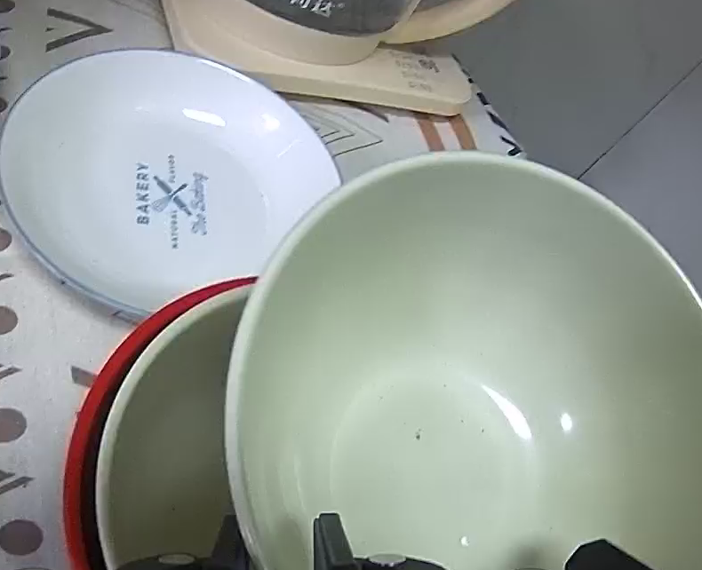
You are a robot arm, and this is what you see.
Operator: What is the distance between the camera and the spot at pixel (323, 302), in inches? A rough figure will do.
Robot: I'd estimate 7 in.
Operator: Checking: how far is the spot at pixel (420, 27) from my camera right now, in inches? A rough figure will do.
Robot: The spot at pixel (420, 27) sits about 17 in away.
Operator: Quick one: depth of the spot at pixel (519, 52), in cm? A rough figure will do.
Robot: 75 cm from the camera.
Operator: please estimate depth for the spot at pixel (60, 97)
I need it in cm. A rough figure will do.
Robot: I'd estimate 29 cm.
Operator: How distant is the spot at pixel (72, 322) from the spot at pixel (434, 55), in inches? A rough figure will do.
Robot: I get 13 in.
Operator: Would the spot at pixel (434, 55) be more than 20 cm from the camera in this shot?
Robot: yes
